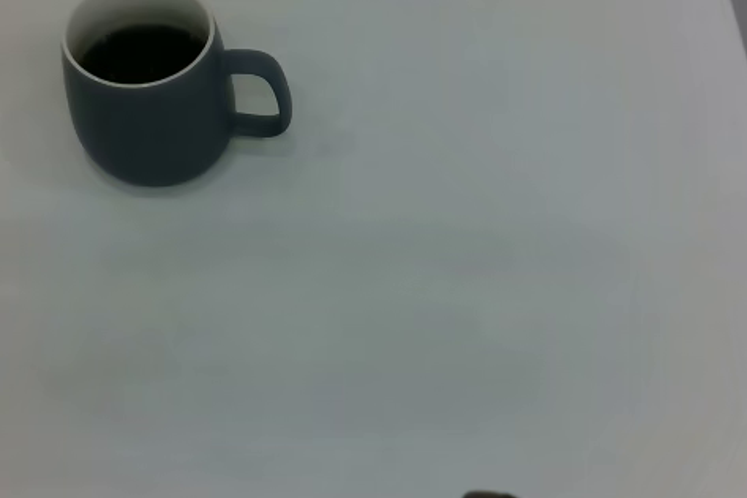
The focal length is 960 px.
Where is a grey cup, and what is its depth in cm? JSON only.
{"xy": [160, 133], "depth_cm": 53.4}
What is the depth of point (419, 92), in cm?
61.6
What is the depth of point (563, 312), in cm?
53.8
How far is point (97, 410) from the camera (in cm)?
50.1
